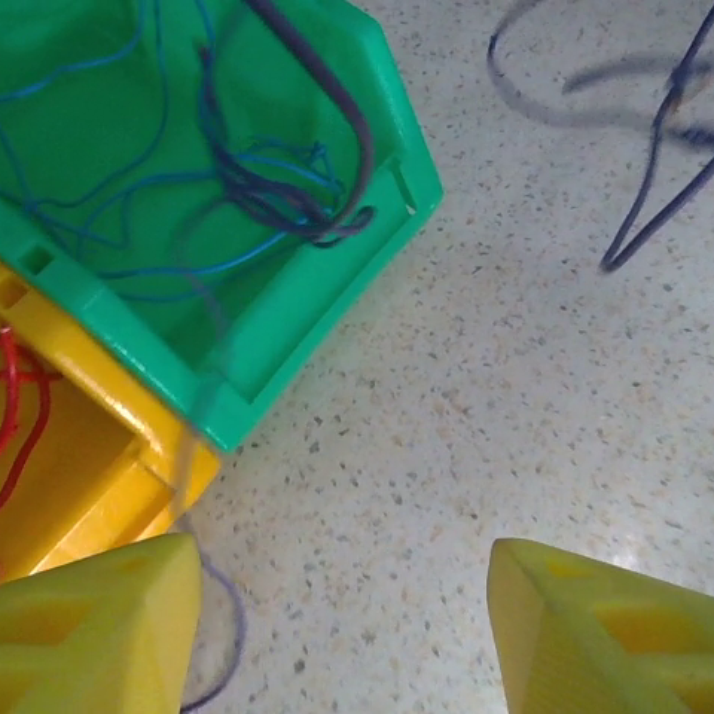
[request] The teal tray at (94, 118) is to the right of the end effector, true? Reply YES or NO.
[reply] NO
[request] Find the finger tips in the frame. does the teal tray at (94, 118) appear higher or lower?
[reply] higher
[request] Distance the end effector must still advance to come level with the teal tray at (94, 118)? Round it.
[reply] approx. 19 centimeters
